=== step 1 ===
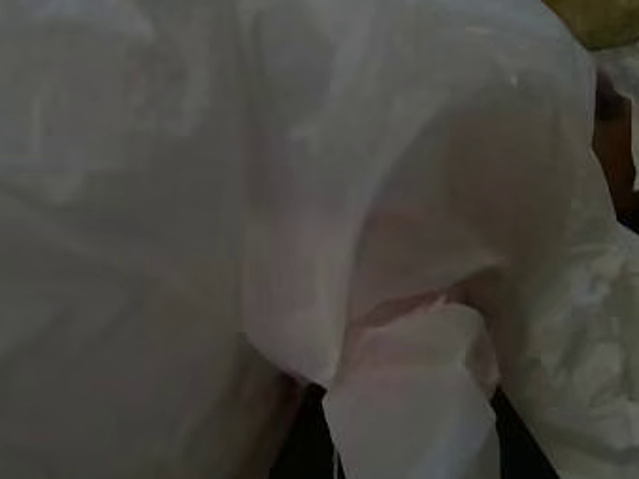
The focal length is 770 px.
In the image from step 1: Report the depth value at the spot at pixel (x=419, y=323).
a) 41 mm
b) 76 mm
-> b
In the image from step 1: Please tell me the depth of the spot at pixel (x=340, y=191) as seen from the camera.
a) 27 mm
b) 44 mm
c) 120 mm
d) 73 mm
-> d
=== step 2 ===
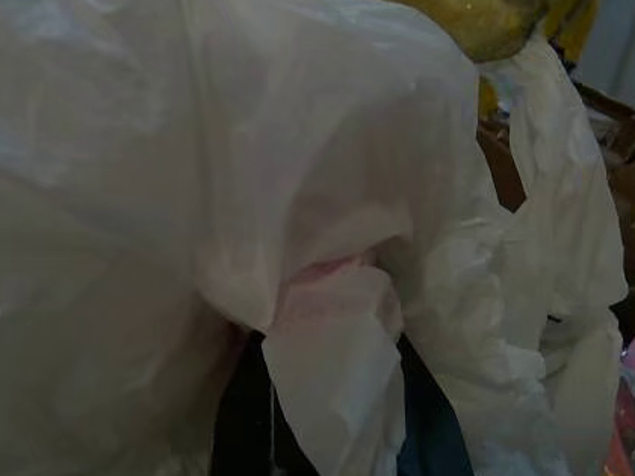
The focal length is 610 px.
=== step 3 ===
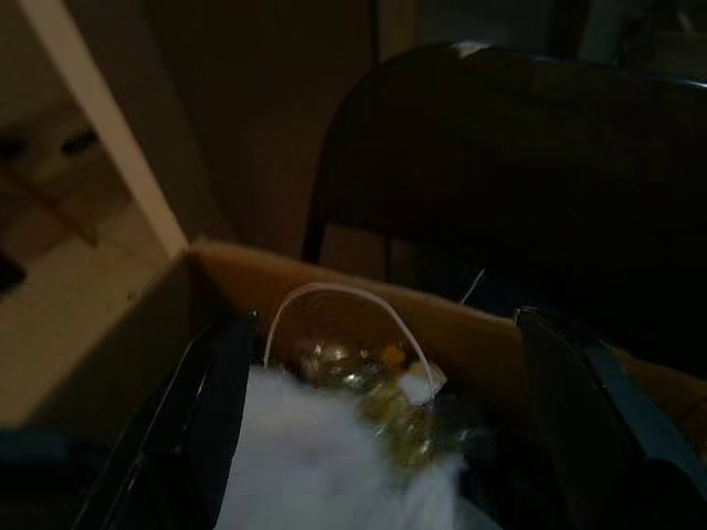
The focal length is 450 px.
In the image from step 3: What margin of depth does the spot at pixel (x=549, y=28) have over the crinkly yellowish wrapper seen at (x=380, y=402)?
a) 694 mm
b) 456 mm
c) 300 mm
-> b
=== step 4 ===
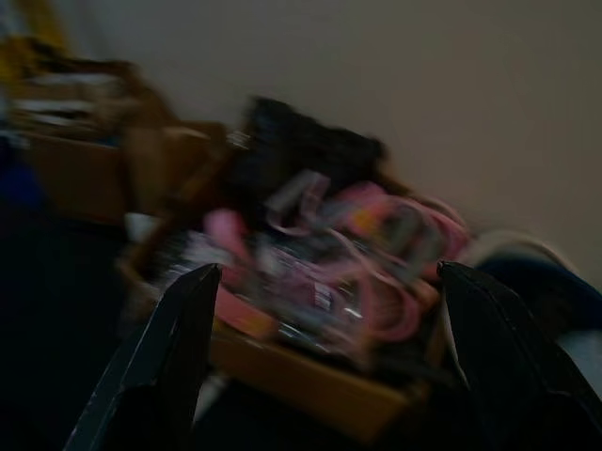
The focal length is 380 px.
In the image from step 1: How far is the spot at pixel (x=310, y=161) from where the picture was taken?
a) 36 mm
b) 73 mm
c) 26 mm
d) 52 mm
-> b
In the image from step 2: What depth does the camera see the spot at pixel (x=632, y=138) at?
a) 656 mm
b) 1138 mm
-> b
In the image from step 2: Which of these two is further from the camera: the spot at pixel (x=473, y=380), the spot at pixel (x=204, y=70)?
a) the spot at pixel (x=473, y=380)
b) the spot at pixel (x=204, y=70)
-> a
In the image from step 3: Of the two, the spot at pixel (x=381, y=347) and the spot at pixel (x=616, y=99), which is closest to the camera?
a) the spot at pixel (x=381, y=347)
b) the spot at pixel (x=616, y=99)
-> b
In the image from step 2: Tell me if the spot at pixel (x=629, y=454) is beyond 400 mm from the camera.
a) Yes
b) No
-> a
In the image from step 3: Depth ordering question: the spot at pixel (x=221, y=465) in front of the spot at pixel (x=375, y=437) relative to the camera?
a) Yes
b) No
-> a
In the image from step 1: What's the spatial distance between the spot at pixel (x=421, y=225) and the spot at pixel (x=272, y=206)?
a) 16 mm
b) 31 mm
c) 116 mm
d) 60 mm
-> a
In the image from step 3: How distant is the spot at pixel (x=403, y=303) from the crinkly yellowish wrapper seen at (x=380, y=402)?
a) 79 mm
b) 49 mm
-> a
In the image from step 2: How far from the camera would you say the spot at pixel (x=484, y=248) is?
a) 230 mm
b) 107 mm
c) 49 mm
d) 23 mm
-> b
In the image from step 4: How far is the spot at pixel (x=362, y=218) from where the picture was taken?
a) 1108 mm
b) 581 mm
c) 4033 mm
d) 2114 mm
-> b
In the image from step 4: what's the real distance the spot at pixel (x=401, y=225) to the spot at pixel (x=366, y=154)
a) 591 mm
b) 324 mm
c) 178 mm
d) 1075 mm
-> c
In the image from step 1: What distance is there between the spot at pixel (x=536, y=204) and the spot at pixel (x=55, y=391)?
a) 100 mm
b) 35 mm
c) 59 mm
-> c
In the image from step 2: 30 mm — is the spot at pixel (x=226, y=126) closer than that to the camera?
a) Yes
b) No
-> b
